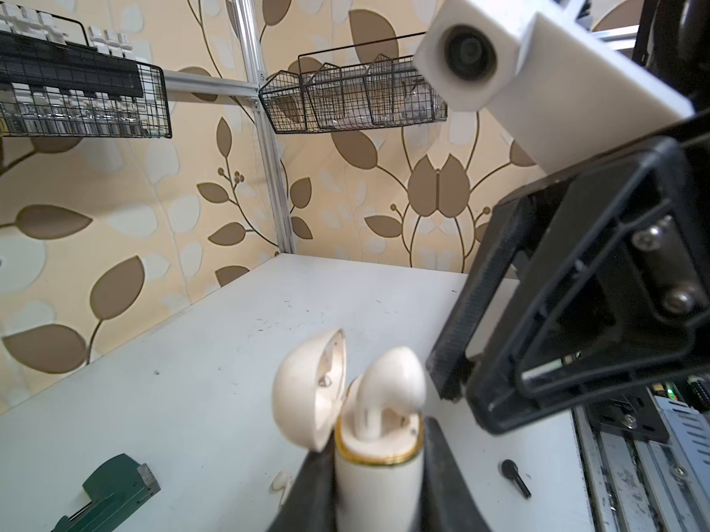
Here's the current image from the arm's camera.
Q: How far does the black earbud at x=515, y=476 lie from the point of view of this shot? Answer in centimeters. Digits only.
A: 26.8
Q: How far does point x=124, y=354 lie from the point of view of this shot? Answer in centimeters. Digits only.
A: 53.1
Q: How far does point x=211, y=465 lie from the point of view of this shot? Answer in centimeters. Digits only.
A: 33.0
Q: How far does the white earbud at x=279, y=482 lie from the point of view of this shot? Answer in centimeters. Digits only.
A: 30.3
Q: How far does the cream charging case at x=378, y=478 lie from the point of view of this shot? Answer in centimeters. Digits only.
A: 6.3
